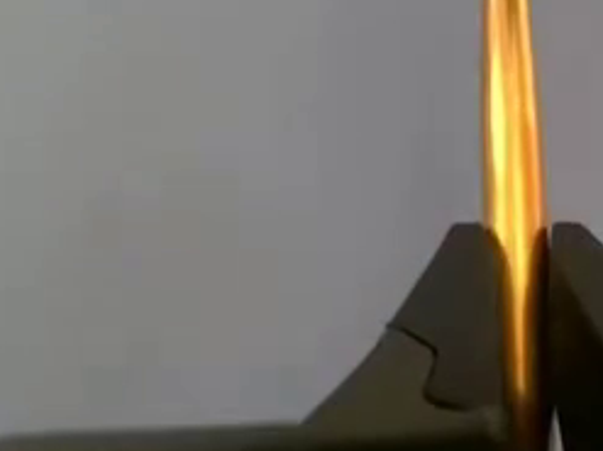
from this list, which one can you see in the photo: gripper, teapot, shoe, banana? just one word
gripper
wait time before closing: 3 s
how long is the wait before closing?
3 seconds
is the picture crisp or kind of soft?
it's pretty soft and a bit blurry, without much fine detail.
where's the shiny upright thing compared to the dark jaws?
between them
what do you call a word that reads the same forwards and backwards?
it's called a palindrome.
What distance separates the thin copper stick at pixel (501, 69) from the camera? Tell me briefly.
About 16.2 centimetres from the camera.
